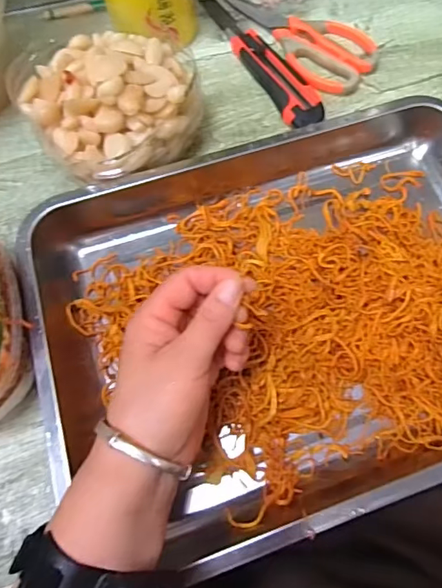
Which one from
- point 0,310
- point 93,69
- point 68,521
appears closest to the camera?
point 68,521

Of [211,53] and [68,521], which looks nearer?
[68,521]

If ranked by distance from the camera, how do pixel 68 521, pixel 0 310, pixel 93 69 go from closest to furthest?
pixel 68 521 → pixel 0 310 → pixel 93 69

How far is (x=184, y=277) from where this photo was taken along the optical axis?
304 mm

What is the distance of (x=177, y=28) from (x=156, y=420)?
0.392 metres

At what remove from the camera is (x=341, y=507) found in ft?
1.052

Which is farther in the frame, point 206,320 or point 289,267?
point 289,267

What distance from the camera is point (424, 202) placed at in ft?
1.420

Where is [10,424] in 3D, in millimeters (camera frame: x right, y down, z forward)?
(-159, 98, 396)

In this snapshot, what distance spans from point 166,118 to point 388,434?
307 mm

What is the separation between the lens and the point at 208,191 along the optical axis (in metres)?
0.437

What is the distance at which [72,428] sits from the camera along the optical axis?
0.354 metres

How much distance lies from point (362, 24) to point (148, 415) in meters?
0.467

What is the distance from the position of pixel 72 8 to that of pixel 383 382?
1.714ft

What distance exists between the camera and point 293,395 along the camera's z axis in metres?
0.364

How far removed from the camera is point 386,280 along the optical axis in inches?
14.51

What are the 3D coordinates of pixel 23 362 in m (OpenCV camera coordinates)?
(-0.138, 0.047, 0.363)

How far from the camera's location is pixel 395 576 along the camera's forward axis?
368 mm

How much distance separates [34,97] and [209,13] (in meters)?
0.223

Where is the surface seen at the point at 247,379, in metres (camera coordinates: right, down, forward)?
(0.021, 0.064, 0.373)

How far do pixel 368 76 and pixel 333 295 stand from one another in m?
0.252

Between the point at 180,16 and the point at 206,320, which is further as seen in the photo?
the point at 180,16

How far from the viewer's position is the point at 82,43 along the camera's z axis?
1.418 ft
